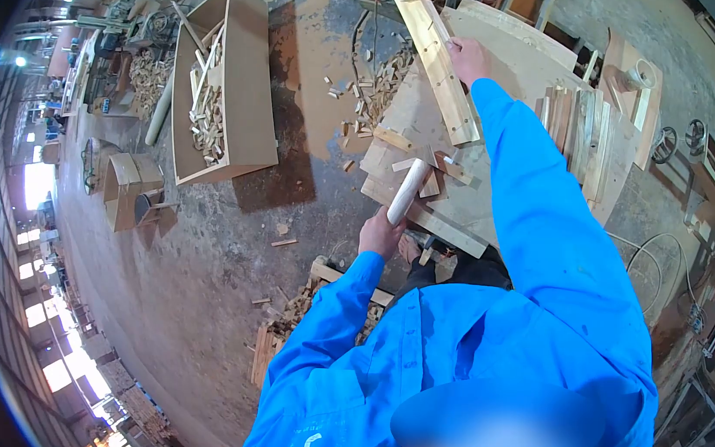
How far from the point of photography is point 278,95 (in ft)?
5.25

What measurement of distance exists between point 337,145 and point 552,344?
148.1cm

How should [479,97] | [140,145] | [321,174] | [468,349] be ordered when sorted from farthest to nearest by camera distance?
[140,145], [321,174], [479,97], [468,349]

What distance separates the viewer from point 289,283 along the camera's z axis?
1.79m

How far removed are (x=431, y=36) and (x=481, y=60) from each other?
0.15m

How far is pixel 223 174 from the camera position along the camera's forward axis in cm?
183.7

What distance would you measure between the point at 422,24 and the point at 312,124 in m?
1.17

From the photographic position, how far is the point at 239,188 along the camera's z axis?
180.7cm

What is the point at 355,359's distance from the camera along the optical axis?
0.31 metres

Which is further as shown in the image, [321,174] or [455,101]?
[321,174]

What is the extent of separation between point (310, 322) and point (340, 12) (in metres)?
1.82

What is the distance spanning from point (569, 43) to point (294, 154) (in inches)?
63.39

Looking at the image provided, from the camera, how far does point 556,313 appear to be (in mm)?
176

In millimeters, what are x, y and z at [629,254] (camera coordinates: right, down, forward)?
(1705, 222, 1014)

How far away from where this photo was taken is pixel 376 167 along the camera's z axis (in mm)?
619

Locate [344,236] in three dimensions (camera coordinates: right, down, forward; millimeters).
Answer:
(-80, 77, 1580)

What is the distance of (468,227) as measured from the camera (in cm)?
57.4

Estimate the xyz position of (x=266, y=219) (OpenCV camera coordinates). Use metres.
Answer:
(-0.629, -0.025, 1.769)

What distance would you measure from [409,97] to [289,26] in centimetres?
158.2

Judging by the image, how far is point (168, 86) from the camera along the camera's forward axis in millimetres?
1834

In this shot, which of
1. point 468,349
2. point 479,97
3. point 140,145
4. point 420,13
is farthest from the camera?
point 140,145

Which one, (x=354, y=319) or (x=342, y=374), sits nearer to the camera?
(x=342, y=374)
